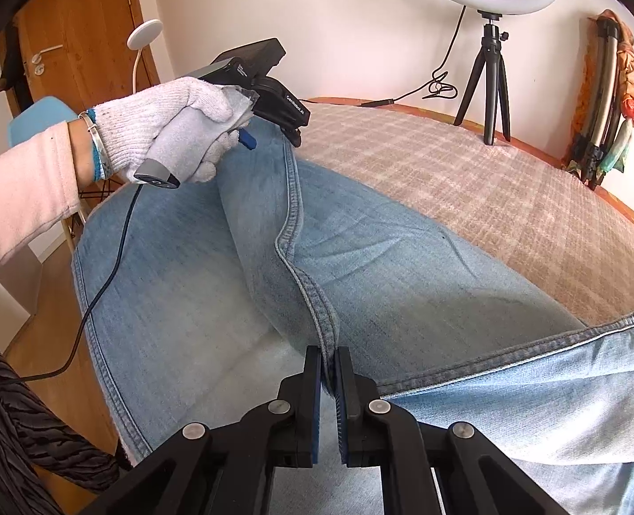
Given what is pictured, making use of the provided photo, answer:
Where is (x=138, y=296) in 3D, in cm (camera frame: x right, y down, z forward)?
(-15.1, 2.9, 19.4)

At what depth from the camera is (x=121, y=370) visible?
0.478ft

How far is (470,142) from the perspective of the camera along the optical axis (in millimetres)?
324

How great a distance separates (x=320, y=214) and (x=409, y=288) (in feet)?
0.311

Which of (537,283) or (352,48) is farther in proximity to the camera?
(352,48)

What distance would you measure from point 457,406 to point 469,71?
0.535 metres

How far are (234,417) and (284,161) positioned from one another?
21.4 cm

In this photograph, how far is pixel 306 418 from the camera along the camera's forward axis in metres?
0.070

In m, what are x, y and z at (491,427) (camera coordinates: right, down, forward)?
(0.086, 0.082, 0.095)

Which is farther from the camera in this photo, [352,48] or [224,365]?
[352,48]

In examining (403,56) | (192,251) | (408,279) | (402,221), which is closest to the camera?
(408,279)

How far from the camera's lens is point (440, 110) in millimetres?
456

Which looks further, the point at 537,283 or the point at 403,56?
the point at 403,56

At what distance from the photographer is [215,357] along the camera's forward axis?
148 mm

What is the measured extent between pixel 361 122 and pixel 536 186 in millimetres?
285

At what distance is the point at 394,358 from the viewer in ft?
0.431

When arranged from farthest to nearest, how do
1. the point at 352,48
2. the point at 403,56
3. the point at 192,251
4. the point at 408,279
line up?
the point at 352,48, the point at 403,56, the point at 192,251, the point at 408,279

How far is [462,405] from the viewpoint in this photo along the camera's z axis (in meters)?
0.105

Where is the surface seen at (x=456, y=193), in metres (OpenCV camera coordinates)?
(0.134, -0.065, 0.237)

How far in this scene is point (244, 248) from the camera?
0.199 meters

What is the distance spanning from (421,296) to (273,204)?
0.433 feet

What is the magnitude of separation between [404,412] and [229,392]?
0.101 metres

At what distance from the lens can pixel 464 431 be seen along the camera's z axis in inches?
2.17
